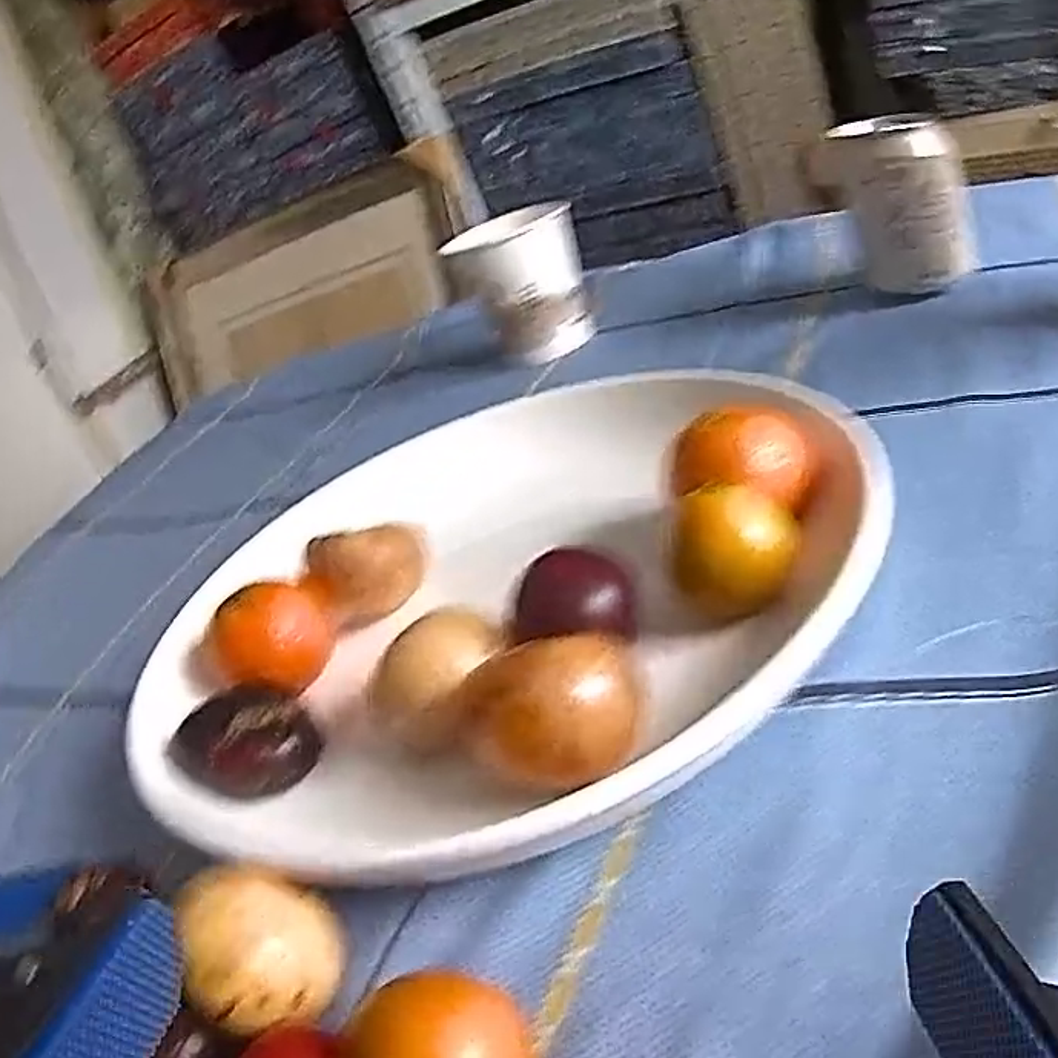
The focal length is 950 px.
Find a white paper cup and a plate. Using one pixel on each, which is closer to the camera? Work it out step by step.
White paper cup: pixel (521, 263), depth: about 51.3 cm
Plate: pixel (521, 478), depth: about 39.4 cm
Compare the depths: 39.4 < 51.3
Closer: plate
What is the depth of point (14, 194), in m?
1.341
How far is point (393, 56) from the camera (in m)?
1.260
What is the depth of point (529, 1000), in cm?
20.6
